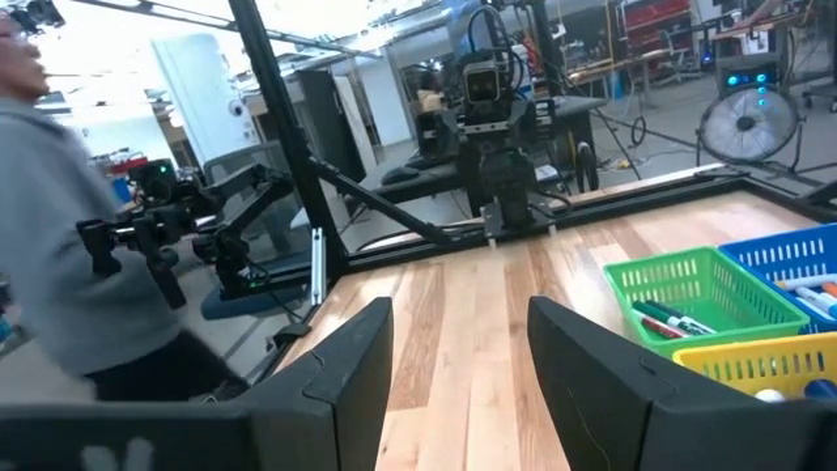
Should the gripper go up or down in the onboard camera view so it's aimed squarely at the yellow basket located at (777, 364)? Tell me briefly. Down, toward the yellow basket located at (777, 364).
Left or right of the gripper: the yellow basket located at (777, 364)? Tell me briefly. Looks like right.
